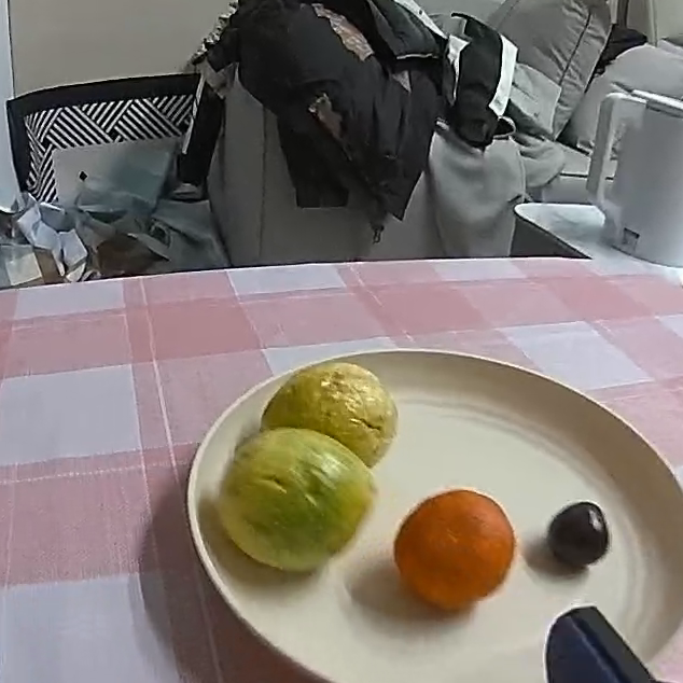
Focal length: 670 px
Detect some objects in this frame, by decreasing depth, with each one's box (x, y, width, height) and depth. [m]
- green yellow citrus fruit: [262, 362, 136, 103], 0.246 m
- dark purple grape: [547, 501, 63, 69], 0.224 m
- green yellow citrus fruit: [217, 428, 158, 143], 0.206 m
- orange tangerine: [393, 489, 123, 123], 0.203 m

